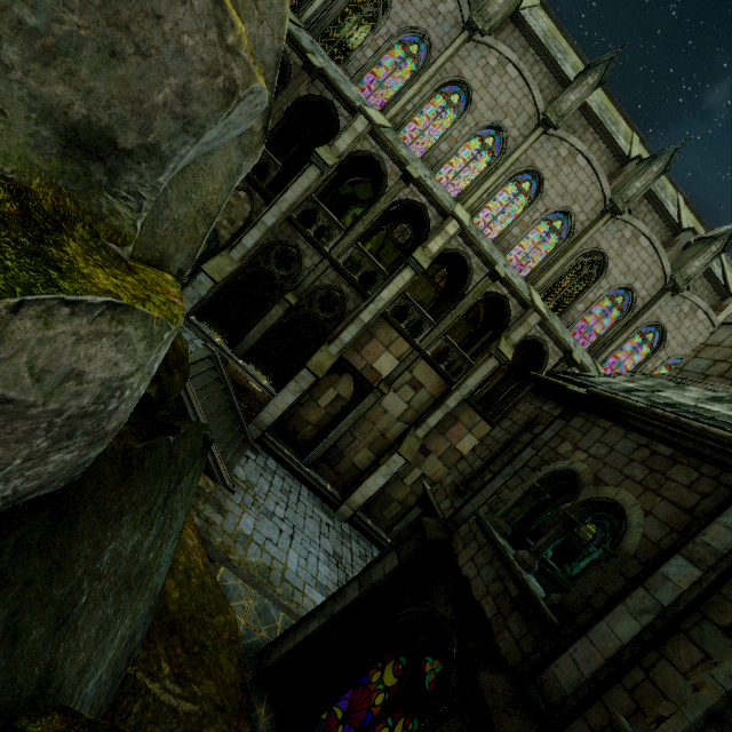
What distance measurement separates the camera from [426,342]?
18.0m

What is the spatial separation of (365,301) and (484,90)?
13.1 m

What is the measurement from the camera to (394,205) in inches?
675

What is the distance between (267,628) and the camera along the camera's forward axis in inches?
368

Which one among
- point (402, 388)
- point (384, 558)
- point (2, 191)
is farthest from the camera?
point (402, 388)

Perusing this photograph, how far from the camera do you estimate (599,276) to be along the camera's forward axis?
70.4ft

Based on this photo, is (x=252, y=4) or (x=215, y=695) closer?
(x=252, y=4)

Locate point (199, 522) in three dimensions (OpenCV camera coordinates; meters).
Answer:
(-4.92, 4.61, 10.81)

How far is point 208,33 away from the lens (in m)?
1.70

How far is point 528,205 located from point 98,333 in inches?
920

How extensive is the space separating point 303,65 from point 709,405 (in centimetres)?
1835

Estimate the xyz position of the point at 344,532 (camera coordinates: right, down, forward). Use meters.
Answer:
(-1.01, 7.91, 17.39)

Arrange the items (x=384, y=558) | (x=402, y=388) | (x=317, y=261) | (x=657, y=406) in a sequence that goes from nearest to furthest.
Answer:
(x=657, y=406) → (x=384, y=558) → (x=317, y=261) → (x=402, y=388)

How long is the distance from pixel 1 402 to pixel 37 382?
117mm

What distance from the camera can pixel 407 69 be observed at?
30344mm

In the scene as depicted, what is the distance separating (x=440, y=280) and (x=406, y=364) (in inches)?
841

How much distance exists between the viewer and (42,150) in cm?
148

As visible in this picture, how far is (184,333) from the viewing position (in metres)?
15.3

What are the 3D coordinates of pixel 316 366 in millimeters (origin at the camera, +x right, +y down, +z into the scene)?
(-2262, 26, 16641)

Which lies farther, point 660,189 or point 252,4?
point 660,189

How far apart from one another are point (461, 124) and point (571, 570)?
20762 mm

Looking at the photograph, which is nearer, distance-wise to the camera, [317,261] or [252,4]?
[252,4]

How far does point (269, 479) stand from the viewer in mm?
15781
